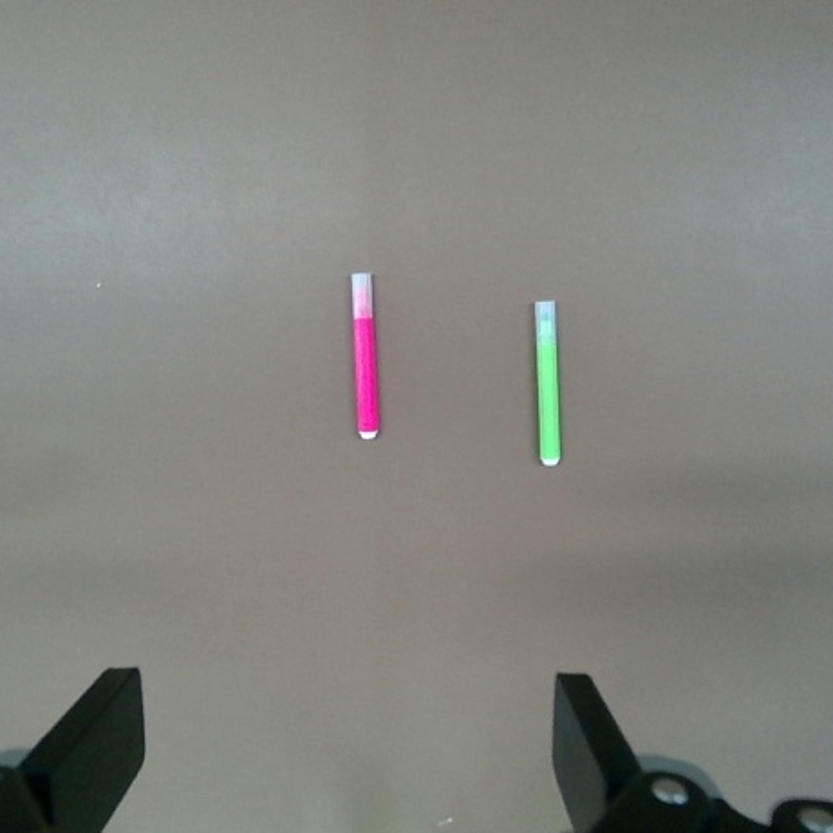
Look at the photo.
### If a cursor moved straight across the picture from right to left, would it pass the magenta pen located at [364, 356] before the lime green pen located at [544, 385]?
no

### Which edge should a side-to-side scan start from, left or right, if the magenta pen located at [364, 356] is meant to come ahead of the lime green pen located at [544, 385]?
left

